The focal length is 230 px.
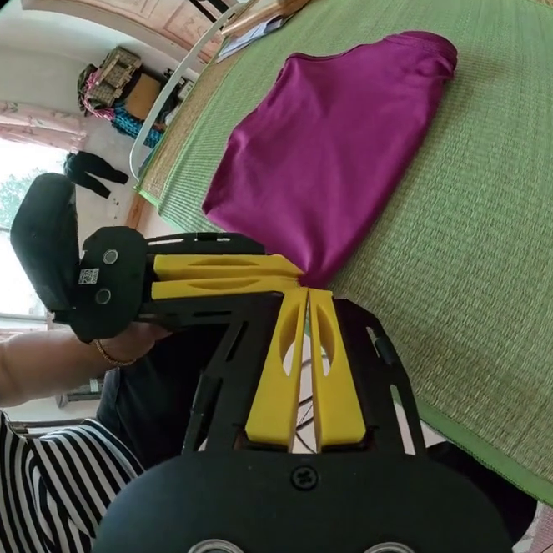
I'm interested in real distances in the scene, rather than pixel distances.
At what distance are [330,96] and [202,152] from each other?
0.334 meters

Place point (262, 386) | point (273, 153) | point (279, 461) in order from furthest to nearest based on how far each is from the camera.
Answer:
point (273, 153) > point (262, 386) > point (279, 461)

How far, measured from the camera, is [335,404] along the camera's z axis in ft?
0.210

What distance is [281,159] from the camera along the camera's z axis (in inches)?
12.73

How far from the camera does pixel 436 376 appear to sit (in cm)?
15.9

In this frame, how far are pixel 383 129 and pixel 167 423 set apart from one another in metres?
0.485

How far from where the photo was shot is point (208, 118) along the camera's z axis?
55.4 cm

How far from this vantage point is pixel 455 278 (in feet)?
0.552

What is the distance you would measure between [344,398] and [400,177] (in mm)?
239

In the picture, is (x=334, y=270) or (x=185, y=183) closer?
(x=334, y=270)

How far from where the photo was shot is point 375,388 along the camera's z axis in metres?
0.067

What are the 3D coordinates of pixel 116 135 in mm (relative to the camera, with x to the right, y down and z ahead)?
(-1949, -1723, 2189)

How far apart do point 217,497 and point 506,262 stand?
0.245 metres

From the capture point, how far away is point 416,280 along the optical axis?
190 mm

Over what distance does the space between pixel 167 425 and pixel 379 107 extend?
523 mm

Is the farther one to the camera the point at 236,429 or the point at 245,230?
the point at 245,230

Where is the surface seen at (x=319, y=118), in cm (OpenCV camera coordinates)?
(5.7, -23.4, 30.0)

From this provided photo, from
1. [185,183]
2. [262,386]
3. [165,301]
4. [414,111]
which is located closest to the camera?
[262,386]

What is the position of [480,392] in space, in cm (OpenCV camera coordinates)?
(16.9, 9.4, 13.1)

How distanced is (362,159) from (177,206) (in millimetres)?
426

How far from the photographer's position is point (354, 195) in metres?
0.242

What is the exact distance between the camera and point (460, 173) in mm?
178

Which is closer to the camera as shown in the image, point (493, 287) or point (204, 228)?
point (493, 287)
